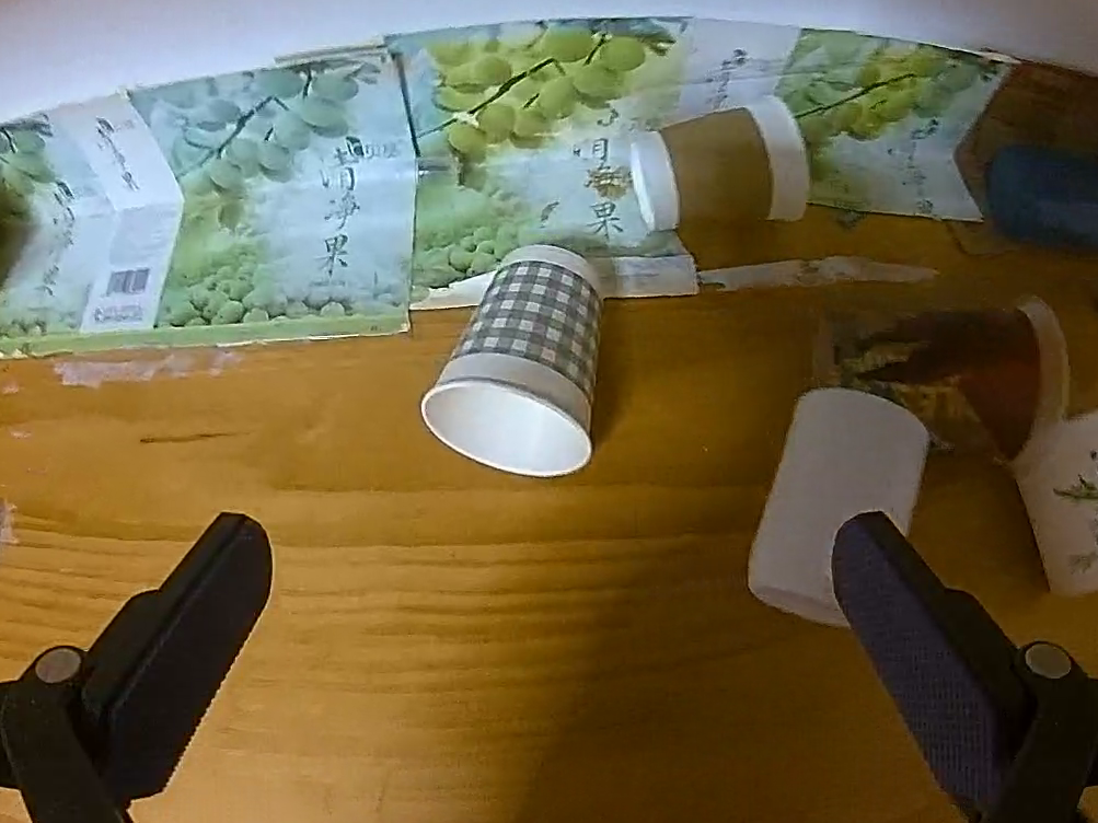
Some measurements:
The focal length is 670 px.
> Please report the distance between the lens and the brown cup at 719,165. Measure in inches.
Maybe 12.5 in.
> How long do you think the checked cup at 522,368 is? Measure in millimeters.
Maybe 98 mm.
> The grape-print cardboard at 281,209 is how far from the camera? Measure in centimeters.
37.0 cm, roughly.
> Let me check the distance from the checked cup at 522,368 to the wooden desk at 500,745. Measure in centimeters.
Roughly 15.7 cm in a straight line.
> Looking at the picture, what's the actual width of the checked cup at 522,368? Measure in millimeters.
It measures about 59 mm.
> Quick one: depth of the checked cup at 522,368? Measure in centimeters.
I'd say 25.1 cm.
